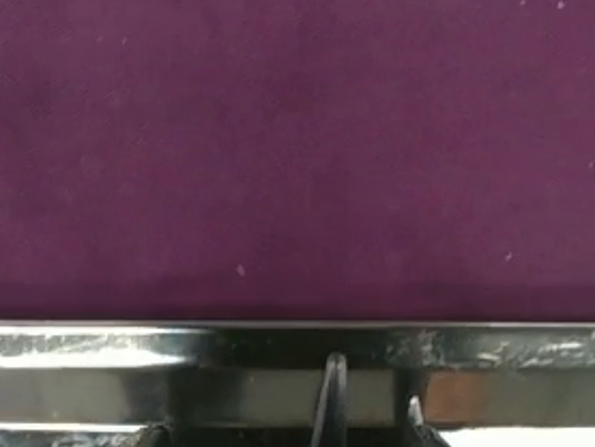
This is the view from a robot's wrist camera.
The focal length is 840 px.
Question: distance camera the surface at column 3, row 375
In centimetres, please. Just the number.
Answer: 15.4

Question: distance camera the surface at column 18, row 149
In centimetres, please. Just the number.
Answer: 15.0

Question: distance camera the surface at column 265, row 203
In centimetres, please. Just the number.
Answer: 14.9

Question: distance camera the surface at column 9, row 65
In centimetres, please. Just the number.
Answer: 14.9

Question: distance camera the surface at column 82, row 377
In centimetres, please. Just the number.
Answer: 15.3

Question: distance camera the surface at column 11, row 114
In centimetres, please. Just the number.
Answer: 15.0

